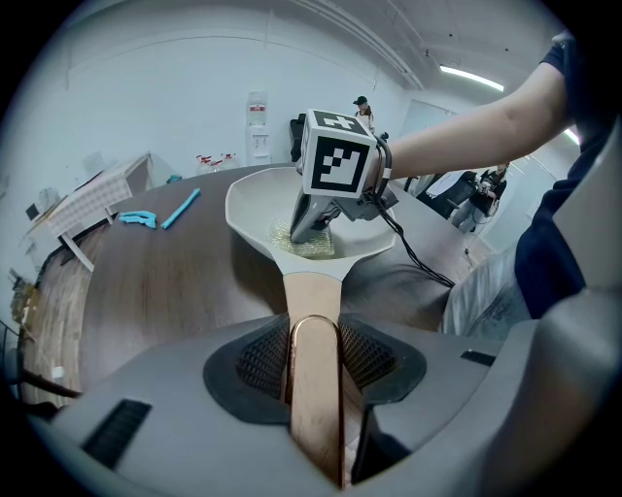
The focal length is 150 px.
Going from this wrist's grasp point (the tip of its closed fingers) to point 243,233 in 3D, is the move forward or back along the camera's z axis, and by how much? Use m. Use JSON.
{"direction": "forward", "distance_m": 0.049}

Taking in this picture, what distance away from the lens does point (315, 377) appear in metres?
0.074

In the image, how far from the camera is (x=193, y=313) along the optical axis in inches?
6.49

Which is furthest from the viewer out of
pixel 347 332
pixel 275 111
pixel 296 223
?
pixel 275 111

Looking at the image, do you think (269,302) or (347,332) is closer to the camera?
(347,332)

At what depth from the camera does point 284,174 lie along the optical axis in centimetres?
33.4

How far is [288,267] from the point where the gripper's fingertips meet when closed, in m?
0.053

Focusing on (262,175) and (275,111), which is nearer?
(262,175)

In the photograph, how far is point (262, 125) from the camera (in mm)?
1769

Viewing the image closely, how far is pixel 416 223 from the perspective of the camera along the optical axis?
1.445 feet

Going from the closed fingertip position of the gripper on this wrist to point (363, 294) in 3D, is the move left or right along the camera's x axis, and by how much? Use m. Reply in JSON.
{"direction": "right", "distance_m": 0.078}

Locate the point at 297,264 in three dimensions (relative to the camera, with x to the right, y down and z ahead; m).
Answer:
(-0.014, 0.019, 0.143)

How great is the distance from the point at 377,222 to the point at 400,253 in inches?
4.56

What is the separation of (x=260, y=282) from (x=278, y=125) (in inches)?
106.23

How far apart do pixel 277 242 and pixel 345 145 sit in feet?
0.647

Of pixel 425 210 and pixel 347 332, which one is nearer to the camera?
pixel 347 332

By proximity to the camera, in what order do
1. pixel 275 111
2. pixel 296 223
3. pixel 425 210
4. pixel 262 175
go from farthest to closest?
1. pixel 275 111
2. pixel 425 210
3. pixel 262 175
4. pixel 296 223

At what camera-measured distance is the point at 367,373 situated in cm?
6.3

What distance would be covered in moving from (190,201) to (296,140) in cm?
234.7

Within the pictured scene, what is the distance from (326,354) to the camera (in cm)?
8.3

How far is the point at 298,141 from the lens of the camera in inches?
82.58

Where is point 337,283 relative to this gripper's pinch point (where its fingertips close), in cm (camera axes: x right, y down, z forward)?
(1.3, -2.1, 0.9)

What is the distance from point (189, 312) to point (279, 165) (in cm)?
66.1

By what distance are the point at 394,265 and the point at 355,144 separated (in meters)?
0.257

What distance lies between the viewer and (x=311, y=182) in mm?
143

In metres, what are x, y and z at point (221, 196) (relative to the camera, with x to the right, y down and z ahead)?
(-0.265, -0.143, 0.379)

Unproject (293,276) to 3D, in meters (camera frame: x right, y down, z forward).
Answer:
(-0.016, 0.026, 0.120)
